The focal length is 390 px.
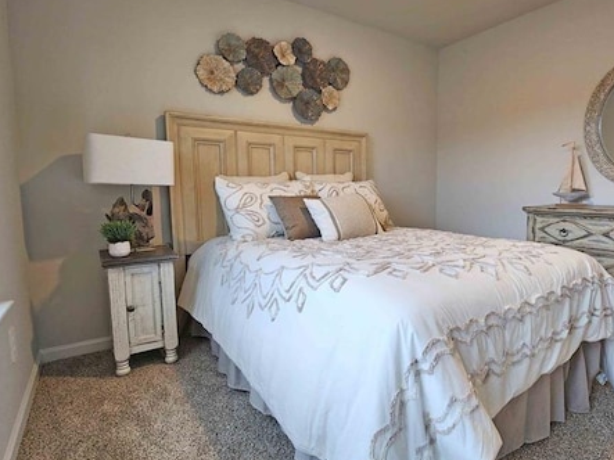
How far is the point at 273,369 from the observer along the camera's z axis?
151 cm

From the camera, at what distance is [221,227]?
2932 mm

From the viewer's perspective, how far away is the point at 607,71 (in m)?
2.65

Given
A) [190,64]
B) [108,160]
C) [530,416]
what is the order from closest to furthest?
[530,416] < [108,160] < [190,64]

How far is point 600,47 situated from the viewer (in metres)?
2.67

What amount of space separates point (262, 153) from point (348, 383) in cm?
221

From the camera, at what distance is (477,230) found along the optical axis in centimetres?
371

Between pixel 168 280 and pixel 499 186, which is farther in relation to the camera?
pixel 499 186

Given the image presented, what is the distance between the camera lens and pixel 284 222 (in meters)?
2.45

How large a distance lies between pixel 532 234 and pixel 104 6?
10.6 feet

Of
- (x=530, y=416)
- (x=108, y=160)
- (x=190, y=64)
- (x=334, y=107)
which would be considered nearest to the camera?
(x=530, y=416)

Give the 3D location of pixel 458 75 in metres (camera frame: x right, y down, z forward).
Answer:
(1.54, -1.57, 3.79)

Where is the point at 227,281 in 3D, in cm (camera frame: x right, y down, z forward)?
(-41, 28, 213)

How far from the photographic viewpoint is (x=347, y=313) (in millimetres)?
1248

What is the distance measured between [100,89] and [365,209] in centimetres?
180

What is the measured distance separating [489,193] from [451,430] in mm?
3011

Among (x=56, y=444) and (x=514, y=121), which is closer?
(x=56, y=444)

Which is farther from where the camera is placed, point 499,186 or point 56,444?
point 499,186

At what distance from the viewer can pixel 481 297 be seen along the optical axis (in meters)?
1.29

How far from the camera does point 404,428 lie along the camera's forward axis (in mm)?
1083

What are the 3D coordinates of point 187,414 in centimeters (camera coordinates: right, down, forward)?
(-54, 86, 188)

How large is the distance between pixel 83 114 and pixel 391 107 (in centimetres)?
253

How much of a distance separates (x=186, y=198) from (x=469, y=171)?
2.65m
